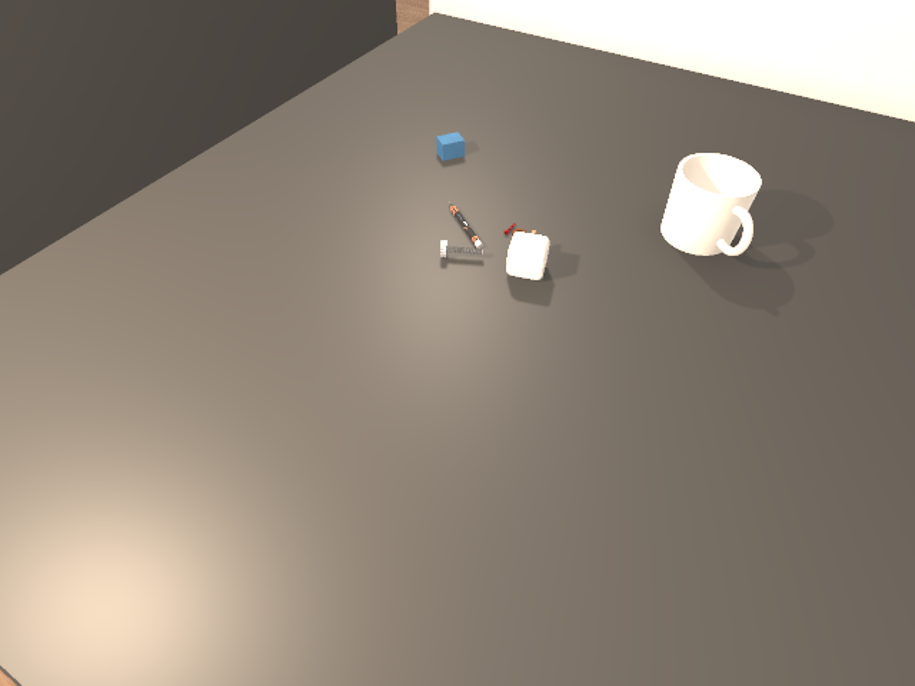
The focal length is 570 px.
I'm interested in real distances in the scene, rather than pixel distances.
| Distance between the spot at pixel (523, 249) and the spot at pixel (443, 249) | 9.4 cm |
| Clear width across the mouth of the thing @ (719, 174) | 8.0 cm |
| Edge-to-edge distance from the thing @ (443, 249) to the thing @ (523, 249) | 3.1 cm |
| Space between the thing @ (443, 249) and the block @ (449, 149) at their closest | 19.3 cm |
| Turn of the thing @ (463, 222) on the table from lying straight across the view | 67° |
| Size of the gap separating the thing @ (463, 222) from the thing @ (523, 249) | 3.7 cm |
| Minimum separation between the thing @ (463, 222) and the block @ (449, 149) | 10.4 cm |
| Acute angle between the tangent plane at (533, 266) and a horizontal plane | 90° |
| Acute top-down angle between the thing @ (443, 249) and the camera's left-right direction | 5° |
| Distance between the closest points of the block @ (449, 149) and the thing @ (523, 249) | 21.2 cm |
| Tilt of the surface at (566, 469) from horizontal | 0° |
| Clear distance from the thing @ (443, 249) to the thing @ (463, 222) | 1.0 cm |
